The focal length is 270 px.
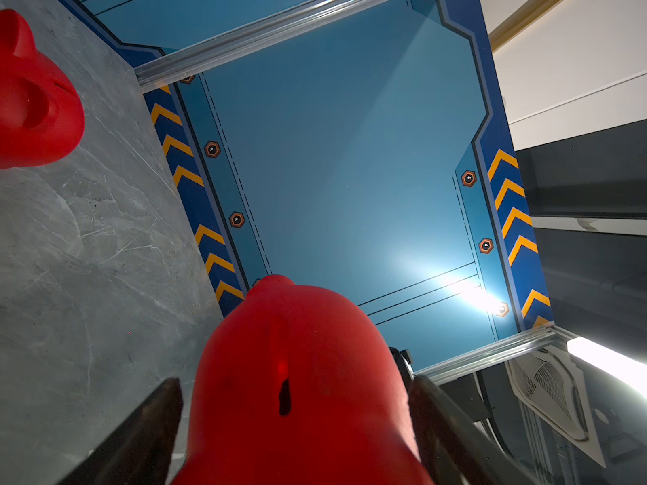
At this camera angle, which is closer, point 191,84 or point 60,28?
point 60,28

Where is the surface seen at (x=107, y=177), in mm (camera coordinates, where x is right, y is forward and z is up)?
(-346, 401, 97)

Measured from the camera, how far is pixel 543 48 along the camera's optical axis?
186.9 cm

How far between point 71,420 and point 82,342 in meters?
0.072

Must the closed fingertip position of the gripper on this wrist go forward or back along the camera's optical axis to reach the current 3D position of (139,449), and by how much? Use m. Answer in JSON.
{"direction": "back", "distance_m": 0.030}

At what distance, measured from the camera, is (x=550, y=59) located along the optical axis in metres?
1.855

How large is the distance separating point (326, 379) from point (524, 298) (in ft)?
3.438

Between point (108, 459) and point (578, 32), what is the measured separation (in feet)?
8.111

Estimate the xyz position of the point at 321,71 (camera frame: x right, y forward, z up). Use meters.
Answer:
(-0.009, 0.753, 0.446)

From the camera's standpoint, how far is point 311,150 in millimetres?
775

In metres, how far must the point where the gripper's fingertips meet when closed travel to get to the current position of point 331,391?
0.012

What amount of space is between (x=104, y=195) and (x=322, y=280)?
0.581 metres

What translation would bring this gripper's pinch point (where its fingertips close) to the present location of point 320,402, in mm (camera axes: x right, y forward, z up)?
(8, -1, -2)

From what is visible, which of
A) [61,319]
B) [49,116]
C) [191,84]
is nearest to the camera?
[49,116]

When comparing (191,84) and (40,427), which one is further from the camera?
(191,84)

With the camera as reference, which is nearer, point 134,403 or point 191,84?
point 134,403

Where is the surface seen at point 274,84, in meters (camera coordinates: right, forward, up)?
(-0.139, 0.742, 0.414)

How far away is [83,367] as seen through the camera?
10.57 inches

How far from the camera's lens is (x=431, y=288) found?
2.883ft

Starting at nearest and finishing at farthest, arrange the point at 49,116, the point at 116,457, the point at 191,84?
the point at 116,457, the point at 49,116, the point at 191,84

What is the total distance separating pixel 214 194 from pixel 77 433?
0.594 m

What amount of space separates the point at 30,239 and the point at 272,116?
2.033 feet

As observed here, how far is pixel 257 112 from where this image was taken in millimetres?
743

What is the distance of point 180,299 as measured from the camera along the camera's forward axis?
510 millimetres

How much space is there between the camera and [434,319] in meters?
0.894

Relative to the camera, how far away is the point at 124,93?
537mm

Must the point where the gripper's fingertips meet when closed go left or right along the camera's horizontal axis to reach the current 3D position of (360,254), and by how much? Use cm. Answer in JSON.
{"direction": "right", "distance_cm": 11.5}
